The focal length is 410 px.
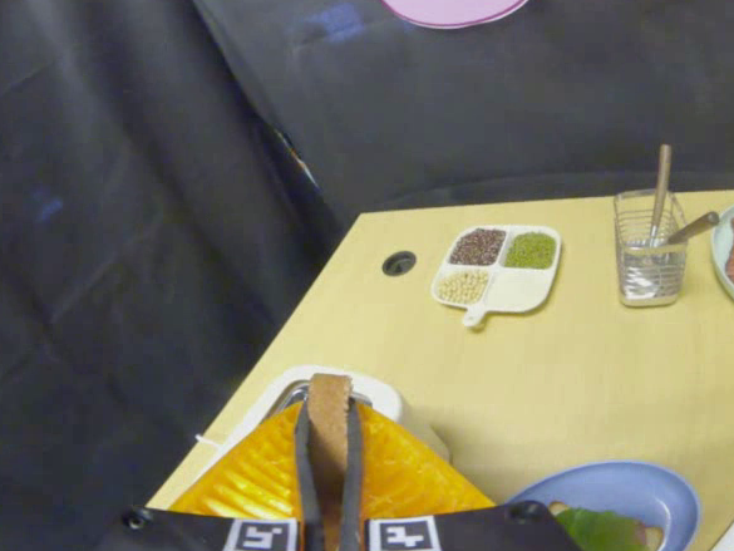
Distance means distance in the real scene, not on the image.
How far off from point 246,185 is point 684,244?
716 mm

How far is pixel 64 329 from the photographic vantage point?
51.9 cm

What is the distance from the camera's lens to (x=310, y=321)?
58.8cm

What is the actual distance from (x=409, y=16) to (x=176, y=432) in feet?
3.02

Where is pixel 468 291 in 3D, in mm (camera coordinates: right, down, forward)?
(125, 24, 496)

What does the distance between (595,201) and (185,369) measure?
755 mm

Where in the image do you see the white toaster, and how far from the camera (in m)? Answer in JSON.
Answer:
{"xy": [373, 395], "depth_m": 0.247}

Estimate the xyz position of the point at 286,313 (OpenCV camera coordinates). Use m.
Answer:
(-0.165, 0.091, 0.840)

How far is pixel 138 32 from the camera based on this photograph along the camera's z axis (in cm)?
54.0

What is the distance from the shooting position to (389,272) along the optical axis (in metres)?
0.61

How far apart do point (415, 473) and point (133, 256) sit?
65.2 centimetres

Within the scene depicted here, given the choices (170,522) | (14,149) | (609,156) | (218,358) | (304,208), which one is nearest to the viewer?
(170,522)

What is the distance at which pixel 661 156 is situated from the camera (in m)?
0.35

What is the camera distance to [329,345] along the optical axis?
1.756 ft

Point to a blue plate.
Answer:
(656,497)

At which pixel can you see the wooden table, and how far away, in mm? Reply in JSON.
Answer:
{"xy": [587, 372], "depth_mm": 363}

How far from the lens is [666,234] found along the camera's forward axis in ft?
1.08

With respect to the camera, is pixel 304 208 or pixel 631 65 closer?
pixel 631 65

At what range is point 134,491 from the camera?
1.933ft
